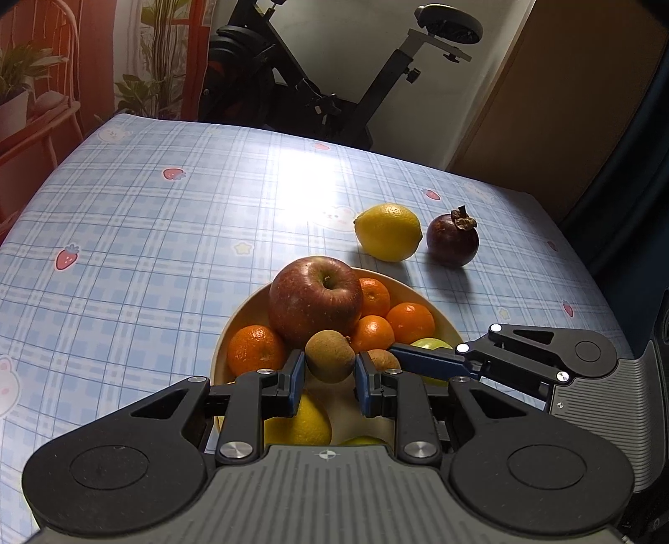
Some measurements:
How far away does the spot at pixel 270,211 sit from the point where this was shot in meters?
0.312 m
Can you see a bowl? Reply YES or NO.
YES
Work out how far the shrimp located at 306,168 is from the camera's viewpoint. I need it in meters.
I don't see the shrimp anywhere in the frame.
